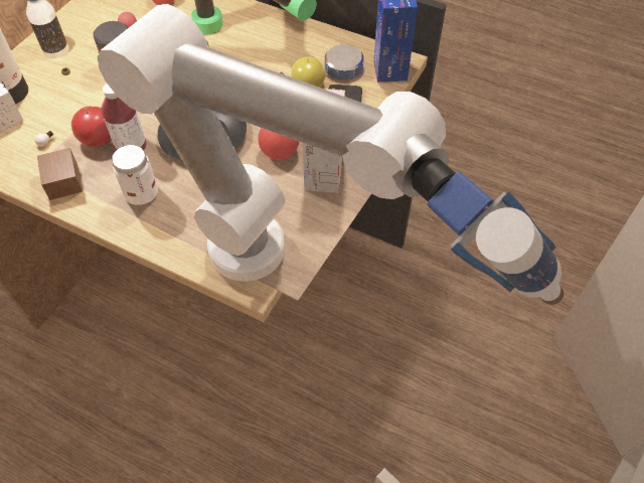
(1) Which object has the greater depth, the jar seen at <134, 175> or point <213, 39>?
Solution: point <213, 39>
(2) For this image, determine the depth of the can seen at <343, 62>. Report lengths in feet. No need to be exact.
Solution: approx. 5ft
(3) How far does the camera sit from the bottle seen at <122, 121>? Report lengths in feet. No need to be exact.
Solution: approx. 4ft
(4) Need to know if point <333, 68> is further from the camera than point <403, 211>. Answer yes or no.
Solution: no
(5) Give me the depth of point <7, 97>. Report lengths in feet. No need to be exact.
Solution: approx. 4ft
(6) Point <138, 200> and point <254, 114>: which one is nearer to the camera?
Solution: point <254, 114>
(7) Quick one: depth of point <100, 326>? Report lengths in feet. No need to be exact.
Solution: approx. 7ft
